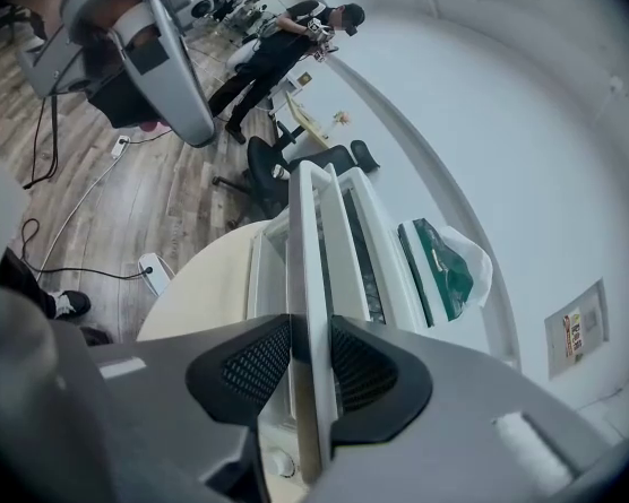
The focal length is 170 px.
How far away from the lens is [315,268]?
120mm

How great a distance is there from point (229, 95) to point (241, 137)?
0.501m

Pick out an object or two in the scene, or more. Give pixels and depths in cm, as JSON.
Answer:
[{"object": "door handle", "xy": [308, 278], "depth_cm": 11.5}]

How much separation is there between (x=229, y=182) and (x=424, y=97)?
5.782 feet

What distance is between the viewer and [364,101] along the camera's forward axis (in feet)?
4.575

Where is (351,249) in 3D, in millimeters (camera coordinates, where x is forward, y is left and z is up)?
(147, -32, 2)

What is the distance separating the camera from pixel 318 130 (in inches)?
56.25

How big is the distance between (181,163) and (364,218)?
137.8 cm

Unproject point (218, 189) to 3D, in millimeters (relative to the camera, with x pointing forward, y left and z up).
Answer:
(1150, 737, 466)

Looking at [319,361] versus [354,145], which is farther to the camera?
[354,145]

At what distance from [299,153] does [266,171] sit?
0.960 metres

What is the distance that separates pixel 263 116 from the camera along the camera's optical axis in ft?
6.855

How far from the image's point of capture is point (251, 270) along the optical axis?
317 millimetres

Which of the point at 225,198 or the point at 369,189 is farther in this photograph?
the point at 225,198

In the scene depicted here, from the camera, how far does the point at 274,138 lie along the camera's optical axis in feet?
6.981

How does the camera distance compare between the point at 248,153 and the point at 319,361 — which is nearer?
the point at 319,361

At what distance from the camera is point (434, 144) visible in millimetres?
914

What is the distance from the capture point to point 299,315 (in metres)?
0.110
